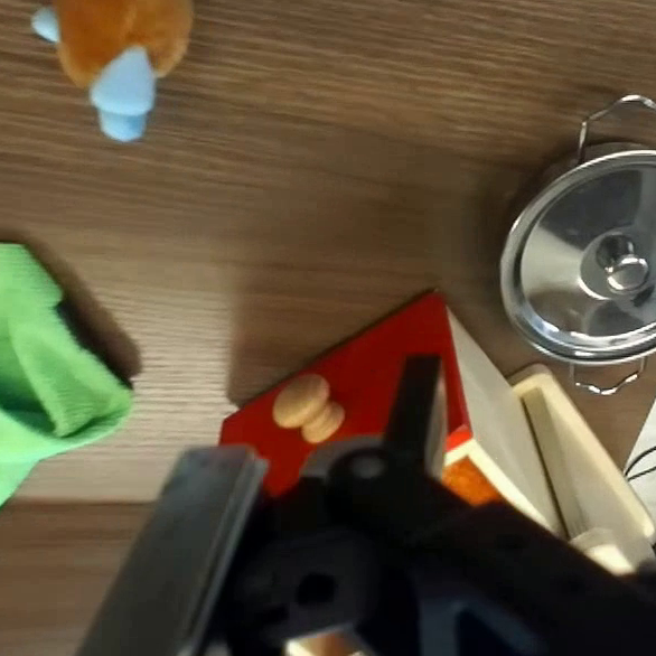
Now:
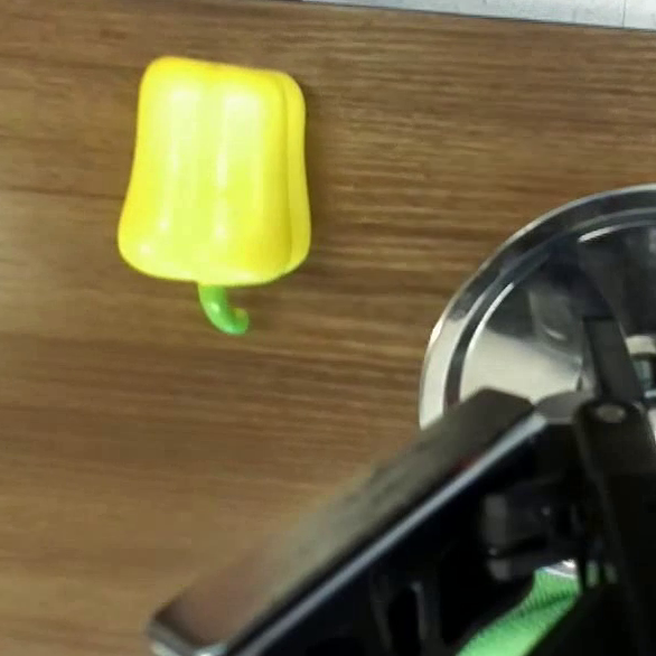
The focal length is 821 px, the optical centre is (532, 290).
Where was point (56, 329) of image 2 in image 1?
out of view
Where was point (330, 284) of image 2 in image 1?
out of view
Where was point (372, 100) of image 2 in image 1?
out of view
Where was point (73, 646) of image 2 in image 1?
out of view
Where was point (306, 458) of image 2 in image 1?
out of view
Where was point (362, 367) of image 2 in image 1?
out of view
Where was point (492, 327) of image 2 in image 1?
out of view
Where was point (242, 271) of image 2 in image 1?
out of view
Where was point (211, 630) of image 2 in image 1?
on the gripper
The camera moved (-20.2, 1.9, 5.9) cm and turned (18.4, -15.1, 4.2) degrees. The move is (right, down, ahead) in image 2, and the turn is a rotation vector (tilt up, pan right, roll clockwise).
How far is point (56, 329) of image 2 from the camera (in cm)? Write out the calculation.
In image 1: out of view, so can't triangulate
Estimated depth ≈ 27.5 cm
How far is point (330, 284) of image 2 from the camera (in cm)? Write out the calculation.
In image 1: out of view, so can't triangulate
Estimated depth ≈ 26.9 cm
